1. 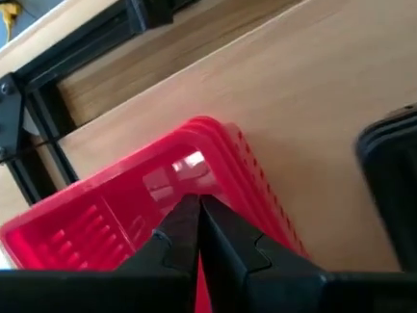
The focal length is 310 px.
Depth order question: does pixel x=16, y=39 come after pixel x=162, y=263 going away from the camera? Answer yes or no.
yes
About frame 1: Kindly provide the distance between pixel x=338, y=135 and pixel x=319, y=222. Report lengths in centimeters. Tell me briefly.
Close to 4.9 centimeters.
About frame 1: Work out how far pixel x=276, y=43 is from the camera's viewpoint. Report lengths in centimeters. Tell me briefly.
Roughly 14.5 centimeters from the viewpoint.
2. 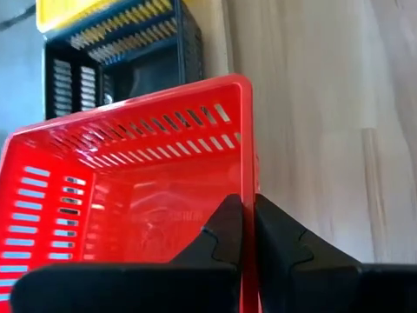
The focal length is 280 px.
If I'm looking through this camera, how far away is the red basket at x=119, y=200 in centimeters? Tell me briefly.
Around 18.4 centimeters.
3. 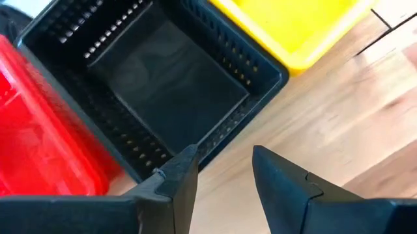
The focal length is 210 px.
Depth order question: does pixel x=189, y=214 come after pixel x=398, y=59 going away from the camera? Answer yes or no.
no
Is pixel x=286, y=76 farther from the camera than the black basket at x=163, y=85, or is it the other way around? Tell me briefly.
The black basket at x=163, y=85 is farther.
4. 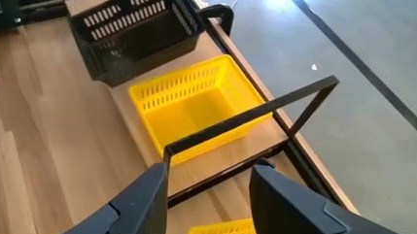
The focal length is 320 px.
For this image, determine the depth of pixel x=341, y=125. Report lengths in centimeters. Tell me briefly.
Close to 168.8 centimeters.
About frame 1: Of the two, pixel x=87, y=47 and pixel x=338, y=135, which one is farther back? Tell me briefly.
Probably pixel x=87, y=47.
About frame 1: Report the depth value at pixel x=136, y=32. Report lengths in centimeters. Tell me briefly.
It's 17.2 centimeters away.
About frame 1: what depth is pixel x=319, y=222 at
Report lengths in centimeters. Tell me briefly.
17.3 centimeters or so.
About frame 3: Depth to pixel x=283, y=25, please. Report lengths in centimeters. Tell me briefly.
It's roughly 22.4 centimeters from the lens.
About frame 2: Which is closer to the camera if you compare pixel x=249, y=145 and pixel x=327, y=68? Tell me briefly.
Pixel x=249, y=145, it seems.
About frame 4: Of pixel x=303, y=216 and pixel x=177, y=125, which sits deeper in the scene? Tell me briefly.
Pixel x=177, y=125 sits farther back.
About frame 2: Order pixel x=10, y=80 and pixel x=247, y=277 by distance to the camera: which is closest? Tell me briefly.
Pixel x=247, y=277 is nearer.
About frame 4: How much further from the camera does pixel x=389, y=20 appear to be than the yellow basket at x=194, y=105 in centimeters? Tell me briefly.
182.3 centimeters, approximately.
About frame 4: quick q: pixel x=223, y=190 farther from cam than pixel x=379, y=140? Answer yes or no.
no
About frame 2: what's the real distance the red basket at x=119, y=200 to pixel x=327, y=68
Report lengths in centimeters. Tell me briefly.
I'd say 19.1 centimeters.
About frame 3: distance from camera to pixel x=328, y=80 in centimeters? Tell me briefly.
The camera is 22.8 centimeters from pixel x=328, y=80.
